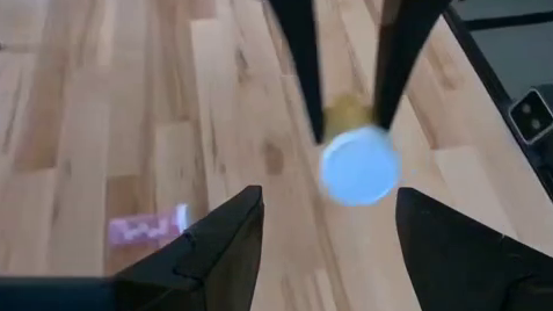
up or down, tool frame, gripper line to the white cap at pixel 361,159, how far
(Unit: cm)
up: 0.6 centimeters
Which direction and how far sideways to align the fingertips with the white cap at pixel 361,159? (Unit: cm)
right: 0.9 centimeters
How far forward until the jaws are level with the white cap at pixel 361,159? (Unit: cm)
approx. 2.1 centimeters
